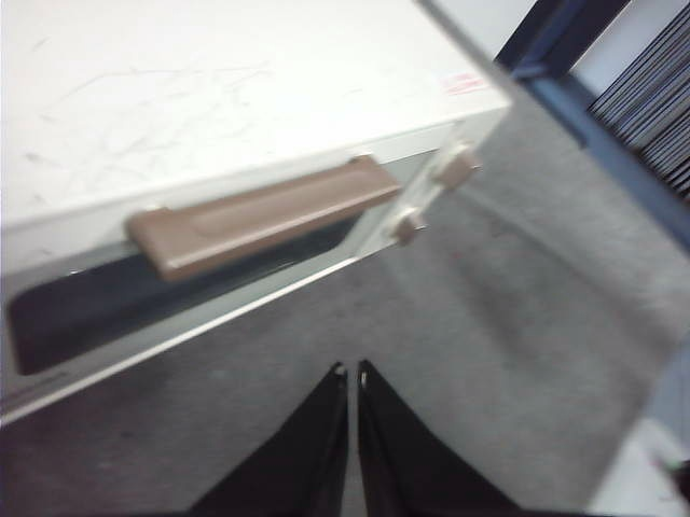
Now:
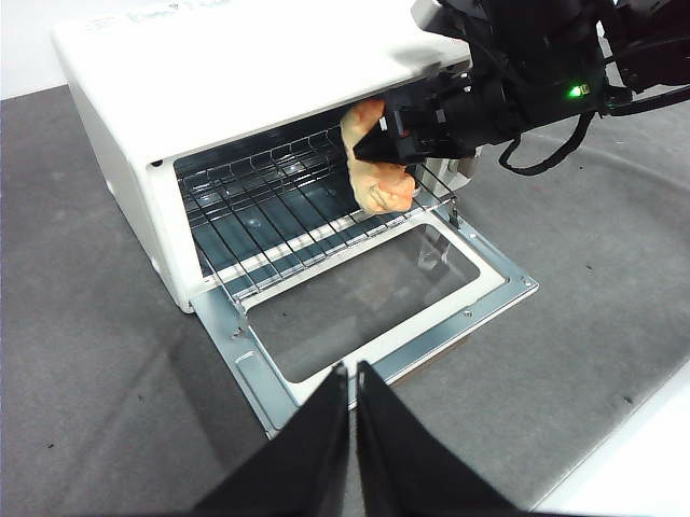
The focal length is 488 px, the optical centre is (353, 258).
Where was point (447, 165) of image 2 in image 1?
[380, 229]
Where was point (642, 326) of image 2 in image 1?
[552, 448]
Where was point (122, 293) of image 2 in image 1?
out of view
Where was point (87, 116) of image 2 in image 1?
out of view
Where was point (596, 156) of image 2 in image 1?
[510, 225]
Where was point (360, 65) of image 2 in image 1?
[322, 101]
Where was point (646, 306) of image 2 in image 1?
[555, 421]
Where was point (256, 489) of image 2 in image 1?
on the gripper
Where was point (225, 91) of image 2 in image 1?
[76, 104]
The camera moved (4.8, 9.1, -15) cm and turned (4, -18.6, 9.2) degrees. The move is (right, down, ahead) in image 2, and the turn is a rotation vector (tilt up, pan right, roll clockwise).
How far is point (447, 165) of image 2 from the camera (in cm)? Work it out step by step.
In image 1: (380, 229)
Lens distortion: small
With the camera's turn undone = (380, 229) rotated by (-4, 18.6, -9.2) degrees = (544, 245)
Shift in x = 544 - 447 = 97 px
Pixels from centre = 544 - 353 = 191 px
Depth = (focal length * move right - pixels from centre * move ahead) / shift = (488 * 4.8 - 191 * (-15)) / 97 = (2342.4 - (-2865)) / 97 = 5207.4 / 97 = 53.7 cm
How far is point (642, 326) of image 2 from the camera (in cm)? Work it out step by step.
In image 1: (552, 448)
Lens distortion: small
With the camera's turn undone = (552, 448) rotated by (-4, 18.6, -9.2) degrees = (828, 481)
Shift in x = 828 - 642 = 186 px
Pixels from centre = 828 - 353 = 475 px
Depth = (focal length * move right - pixels from centre * move ahead) / shift = (488 * 4.8 - 475 * (-15)) / 186 = (2342.4 - (-7125)) / 186 = 9467.4 / 186 = 50.9 cm
